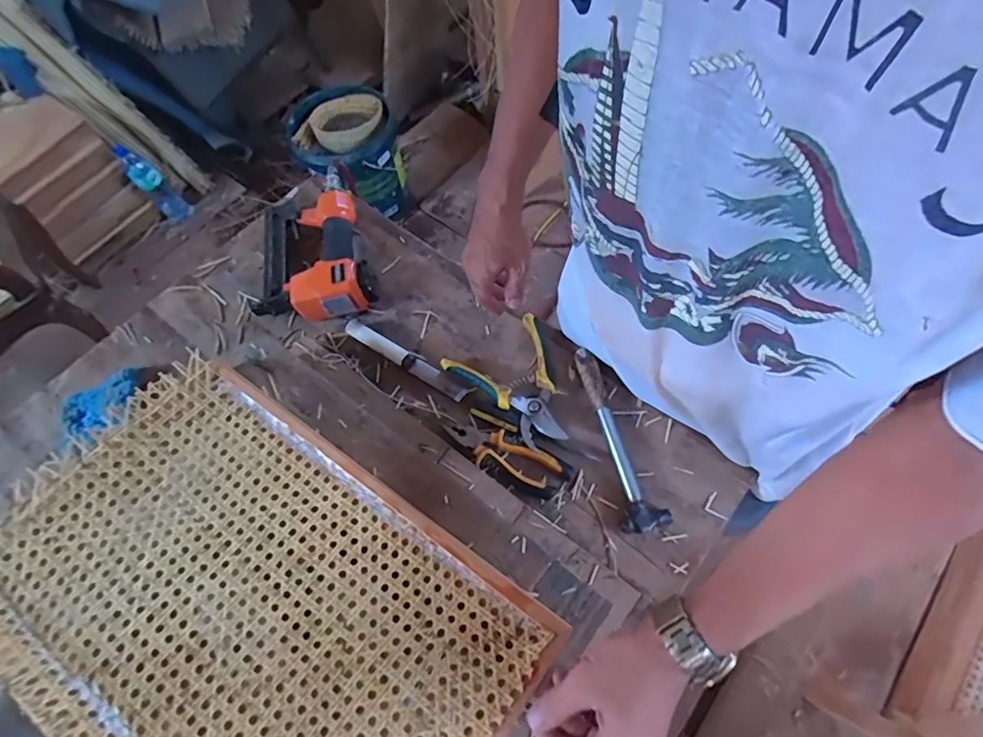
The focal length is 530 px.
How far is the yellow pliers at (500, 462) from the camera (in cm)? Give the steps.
Opposite edges: (440, 426), (564, 488)
Real size across the view ~ 16.7 cm
Apparent size = sqrt((564 - 440)**2 + (488 - 426)**2) = 139 px
Distance = focal length * real size / apparent size = 530 * 16.7 / 139 = 63.7 cm
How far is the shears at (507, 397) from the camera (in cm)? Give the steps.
Opposite edges: (440, 360), (568, 438)
Real size across the view ~ 18.7 cm
Apparent size = sqrt((568 - 440)**2 + (438 - 360)**2) = 150 px
Distance = focal length * real size / apparent size = 530 * 18.7 / 150 = 66.1 cm
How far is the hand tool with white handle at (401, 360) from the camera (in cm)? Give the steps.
Opposite edges: (346, 322), (465, 395)
Real size across the view ~ 18.3 cm
Apparent size = sqrt((465 - 346)**2 + (395 - 322)**2) = 140 px
Distance = focal length * real size / apparent size = 530 * 18.3 / 140 = 69.3 cm
